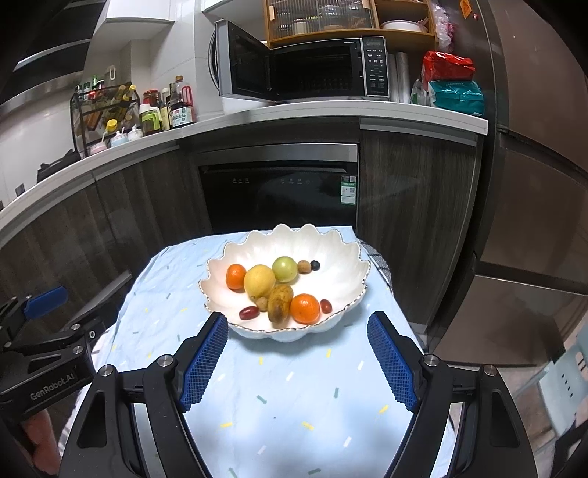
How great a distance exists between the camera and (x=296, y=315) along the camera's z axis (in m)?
0.327

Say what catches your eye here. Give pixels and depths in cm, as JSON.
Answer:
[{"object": "scalloped white ceramic bowl", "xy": [333, 248], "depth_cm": 43.9}]

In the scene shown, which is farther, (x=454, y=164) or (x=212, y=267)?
(x=454, y=164)

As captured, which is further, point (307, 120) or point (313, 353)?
point (307, 120)

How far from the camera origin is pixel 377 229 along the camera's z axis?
0.629 metres

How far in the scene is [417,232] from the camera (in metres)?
0.578

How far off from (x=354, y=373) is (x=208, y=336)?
0.783ft

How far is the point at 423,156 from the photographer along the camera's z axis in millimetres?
462

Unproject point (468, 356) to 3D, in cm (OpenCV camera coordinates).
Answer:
(62.6, 37.9, 58.7)

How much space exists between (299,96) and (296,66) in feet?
0.453

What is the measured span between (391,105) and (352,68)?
0.326m

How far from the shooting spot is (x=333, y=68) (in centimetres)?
59.5

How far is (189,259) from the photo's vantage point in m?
0.520

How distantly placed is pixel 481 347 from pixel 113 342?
1.033 meters

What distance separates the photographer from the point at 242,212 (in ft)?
2.604

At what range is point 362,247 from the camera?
510 millimetres

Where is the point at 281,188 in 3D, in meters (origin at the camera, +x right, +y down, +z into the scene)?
(-0.050, -0.200, 0.678)

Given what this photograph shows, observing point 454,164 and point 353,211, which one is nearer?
point 454,164
